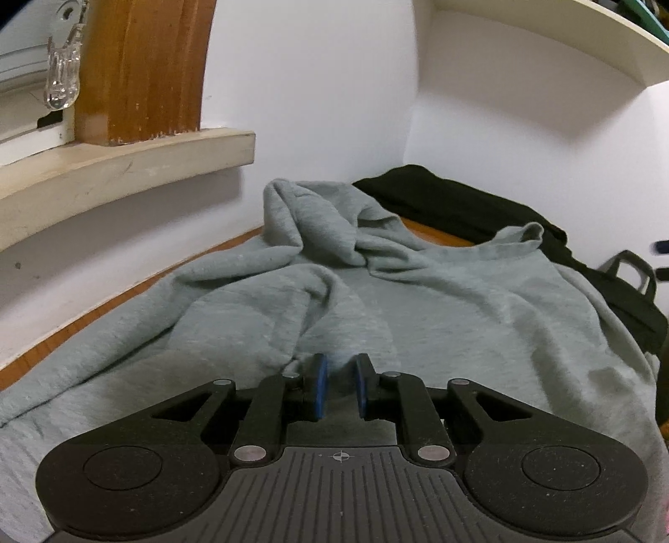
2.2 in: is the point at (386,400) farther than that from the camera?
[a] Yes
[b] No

[a] Yes

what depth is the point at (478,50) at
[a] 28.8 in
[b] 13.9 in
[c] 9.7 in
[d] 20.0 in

[d] 20.0 in

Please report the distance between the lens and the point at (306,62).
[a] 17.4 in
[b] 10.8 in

[b] 10.8 in

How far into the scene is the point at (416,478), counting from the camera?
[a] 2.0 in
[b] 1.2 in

[a] 2.0 in

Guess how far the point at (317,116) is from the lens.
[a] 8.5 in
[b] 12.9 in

[b] 12.9 in

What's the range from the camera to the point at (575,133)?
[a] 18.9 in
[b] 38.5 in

[a] 18.9 in

